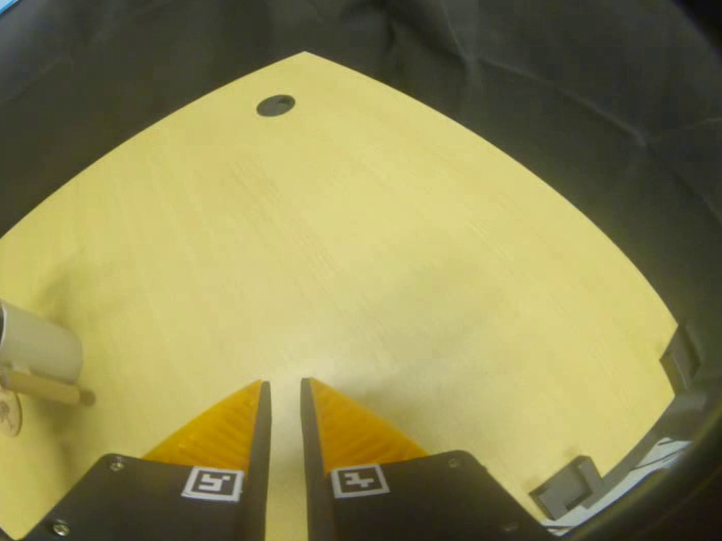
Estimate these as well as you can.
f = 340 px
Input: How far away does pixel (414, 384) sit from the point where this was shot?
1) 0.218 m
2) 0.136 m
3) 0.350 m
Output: 1
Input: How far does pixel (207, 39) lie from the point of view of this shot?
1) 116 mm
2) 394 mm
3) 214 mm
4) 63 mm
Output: 2
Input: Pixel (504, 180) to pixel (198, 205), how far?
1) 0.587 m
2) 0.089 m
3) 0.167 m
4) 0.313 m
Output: 4
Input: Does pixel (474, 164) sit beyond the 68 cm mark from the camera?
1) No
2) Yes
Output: 1
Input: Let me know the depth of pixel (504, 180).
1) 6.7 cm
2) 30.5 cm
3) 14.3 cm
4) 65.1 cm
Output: 2
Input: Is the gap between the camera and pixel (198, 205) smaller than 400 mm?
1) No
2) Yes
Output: 2
